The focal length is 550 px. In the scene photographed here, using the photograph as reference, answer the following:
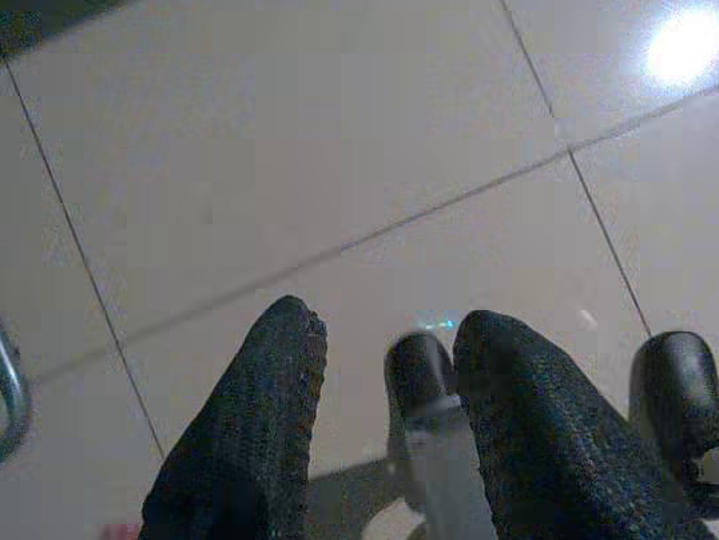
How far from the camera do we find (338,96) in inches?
25.01

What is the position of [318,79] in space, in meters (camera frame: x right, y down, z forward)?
(-0.049, -0.221, 0.638)

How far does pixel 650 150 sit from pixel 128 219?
1.976 feet

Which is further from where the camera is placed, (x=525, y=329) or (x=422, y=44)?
(x=422, y=44)

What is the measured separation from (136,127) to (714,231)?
2.189ft

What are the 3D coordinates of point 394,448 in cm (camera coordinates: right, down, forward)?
(3.8, 20.1, 59.9)

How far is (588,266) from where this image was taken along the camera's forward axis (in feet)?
1.989

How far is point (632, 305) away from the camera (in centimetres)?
60.2

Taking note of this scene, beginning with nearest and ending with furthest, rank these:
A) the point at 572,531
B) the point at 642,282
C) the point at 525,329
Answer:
the point at 572,531 < the point at 525,329 < the point at 642,282

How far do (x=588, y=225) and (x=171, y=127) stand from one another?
49.3 cm

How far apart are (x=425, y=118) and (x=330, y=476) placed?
420 millimetres

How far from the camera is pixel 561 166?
0.616 meters

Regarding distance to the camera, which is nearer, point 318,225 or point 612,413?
point 612,413

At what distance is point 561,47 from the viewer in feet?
2.054

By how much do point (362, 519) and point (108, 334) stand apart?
14.31 inches

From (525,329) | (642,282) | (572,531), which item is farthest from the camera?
(642,282)

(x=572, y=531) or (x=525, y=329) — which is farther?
(x=525, y=329)

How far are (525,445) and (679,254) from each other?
62.7cm

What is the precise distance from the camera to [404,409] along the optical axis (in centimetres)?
59.2

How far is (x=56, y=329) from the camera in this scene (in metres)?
0.626

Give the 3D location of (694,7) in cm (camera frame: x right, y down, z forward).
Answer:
(37.2, -29.2, 62.3)

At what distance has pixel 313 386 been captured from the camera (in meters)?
0.089

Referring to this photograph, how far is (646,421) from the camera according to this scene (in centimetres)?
59.7
